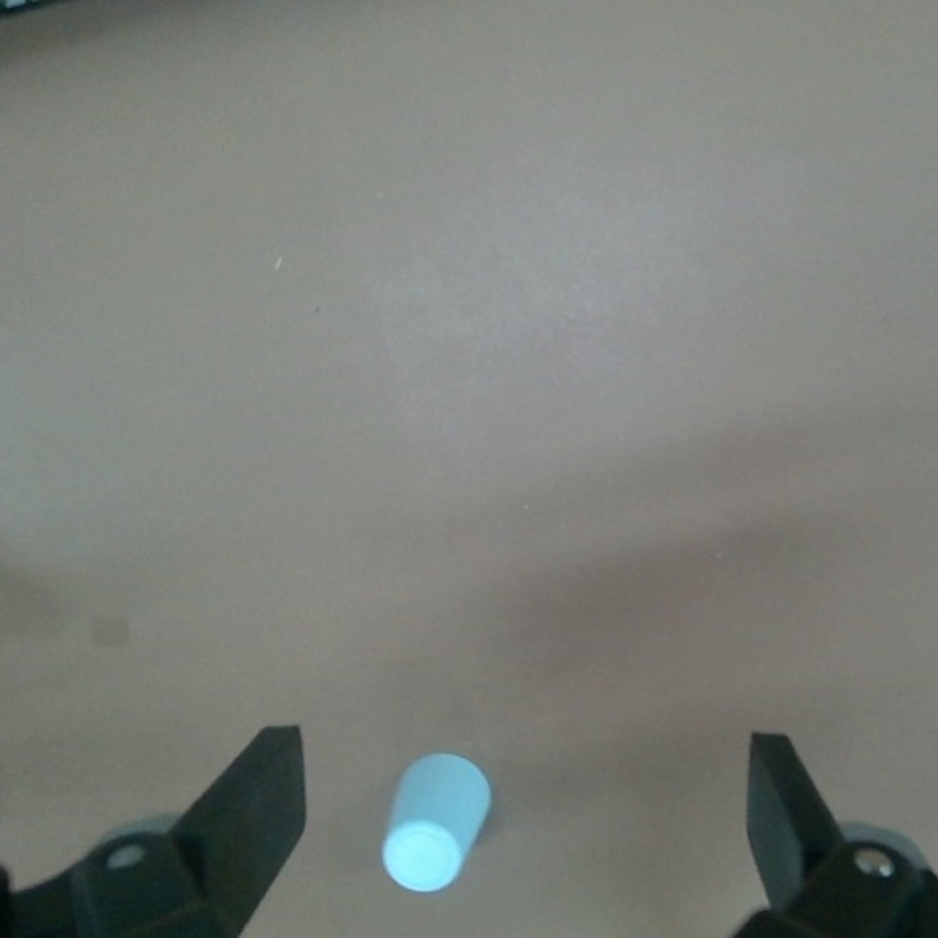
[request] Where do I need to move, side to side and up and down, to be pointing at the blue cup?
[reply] Left 9.1cm, down 23.3cm
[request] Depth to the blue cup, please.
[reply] Approx. 53.7cm
